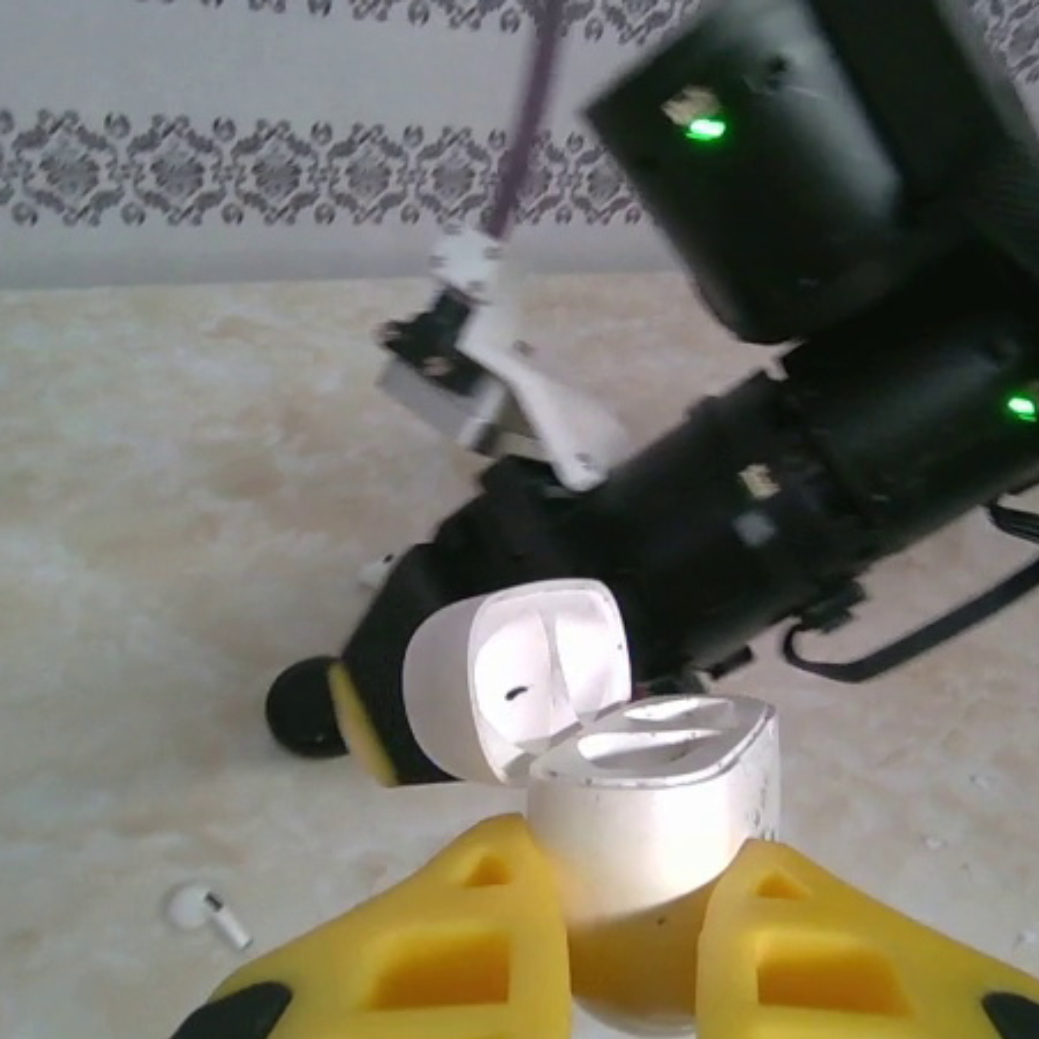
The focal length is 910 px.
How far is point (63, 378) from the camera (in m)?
0.522
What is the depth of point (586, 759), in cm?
8.7
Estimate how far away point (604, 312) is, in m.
0.695
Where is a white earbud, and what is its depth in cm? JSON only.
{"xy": [192, 908], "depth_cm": 34.0}
